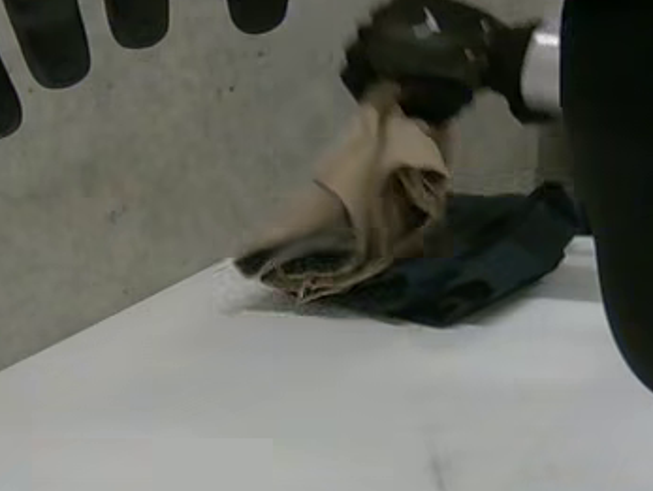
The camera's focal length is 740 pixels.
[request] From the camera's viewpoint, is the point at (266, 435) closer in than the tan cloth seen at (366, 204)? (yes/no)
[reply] Yes.
